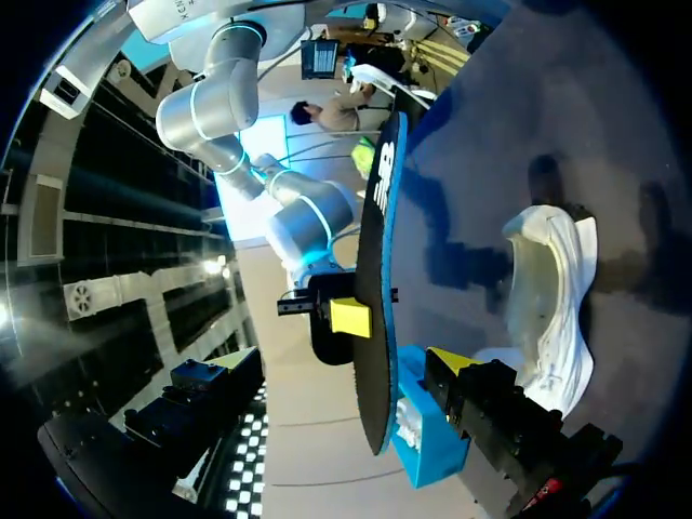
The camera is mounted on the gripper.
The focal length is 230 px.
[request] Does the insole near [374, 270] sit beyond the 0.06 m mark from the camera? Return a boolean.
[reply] True
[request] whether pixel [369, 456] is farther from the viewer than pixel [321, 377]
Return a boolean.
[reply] False
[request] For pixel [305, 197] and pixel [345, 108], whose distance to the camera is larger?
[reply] Pixel [345, 108]
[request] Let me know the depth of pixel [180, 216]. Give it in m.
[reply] ~5.09 m
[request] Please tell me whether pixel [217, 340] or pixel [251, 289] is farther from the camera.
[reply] Pixel [217, 340]
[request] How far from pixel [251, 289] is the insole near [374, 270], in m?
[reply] ~2.36 m
